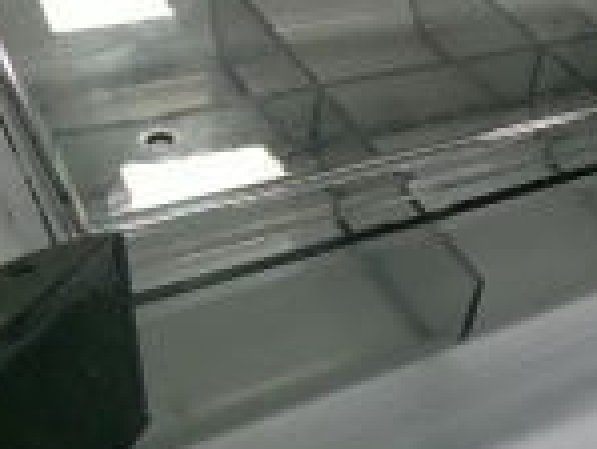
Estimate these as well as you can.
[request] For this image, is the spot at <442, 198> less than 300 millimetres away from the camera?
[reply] Yep
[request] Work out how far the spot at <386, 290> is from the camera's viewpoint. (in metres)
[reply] Roughly 0.146 metres from the viewpoint.
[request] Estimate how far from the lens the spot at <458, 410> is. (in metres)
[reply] I'd estimate 0.155 metres.
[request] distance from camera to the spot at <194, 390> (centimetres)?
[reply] 14.0 centimetres from the camera.
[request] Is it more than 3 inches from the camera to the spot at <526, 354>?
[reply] Yep
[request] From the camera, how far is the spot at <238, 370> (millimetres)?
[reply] Roughly 142 millimetres.
